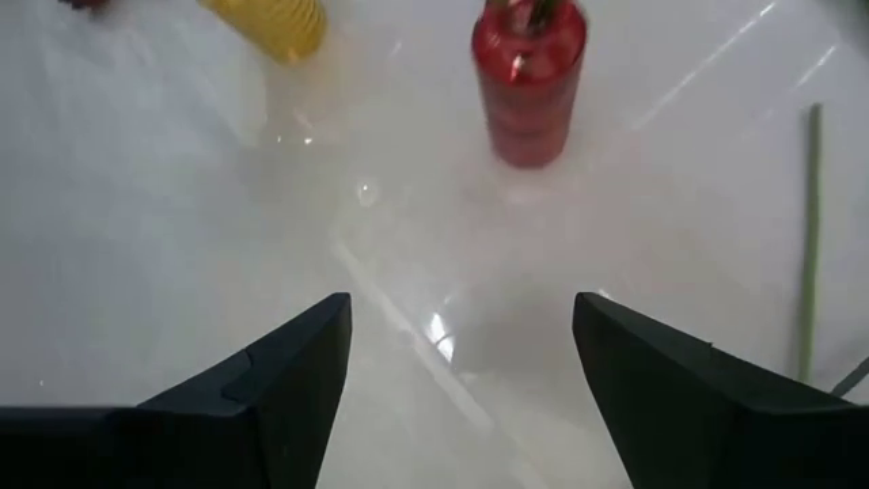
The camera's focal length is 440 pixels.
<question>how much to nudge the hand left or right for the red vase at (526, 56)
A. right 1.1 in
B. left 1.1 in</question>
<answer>A</answer>
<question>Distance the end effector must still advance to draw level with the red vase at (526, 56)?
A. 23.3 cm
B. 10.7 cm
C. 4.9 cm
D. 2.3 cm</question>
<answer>B</answer>
